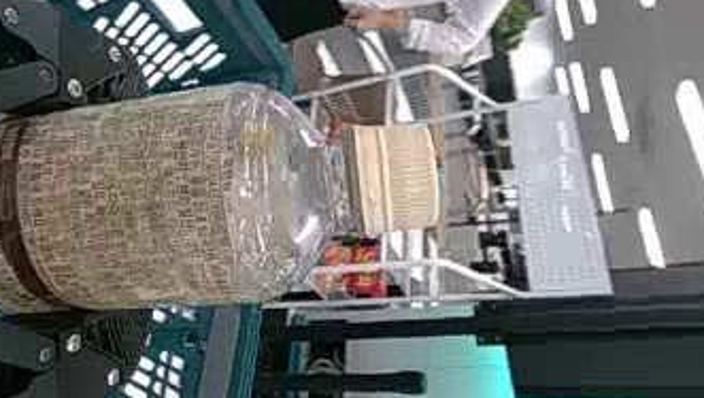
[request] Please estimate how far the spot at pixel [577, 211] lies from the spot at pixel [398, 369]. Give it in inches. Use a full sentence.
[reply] The distance separating the spot at pixel [577, 211] and the spot at pixel [398, 369] is roughly 41.8 inches.
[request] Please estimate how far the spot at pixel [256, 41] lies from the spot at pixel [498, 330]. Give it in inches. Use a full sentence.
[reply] The distance separating the spot at pixel [256, 41] and the spot at pixel [498, 330] is roughly 40.6 inches.
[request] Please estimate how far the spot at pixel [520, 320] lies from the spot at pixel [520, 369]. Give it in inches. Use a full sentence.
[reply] The distance separating the spot at pixel [520, 320] and the spot at pixel [520, 369] is roughly 5.5 inches.
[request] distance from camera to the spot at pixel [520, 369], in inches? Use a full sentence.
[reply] Looking through the camera, the spot at pixel [520, 369] is about 48.7 inches away.
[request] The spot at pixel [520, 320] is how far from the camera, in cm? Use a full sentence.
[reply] From the viewpoint of this photo, the spot at pixel [520, 320] is 121.4 centimeters away.
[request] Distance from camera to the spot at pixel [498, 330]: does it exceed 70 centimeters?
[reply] yes
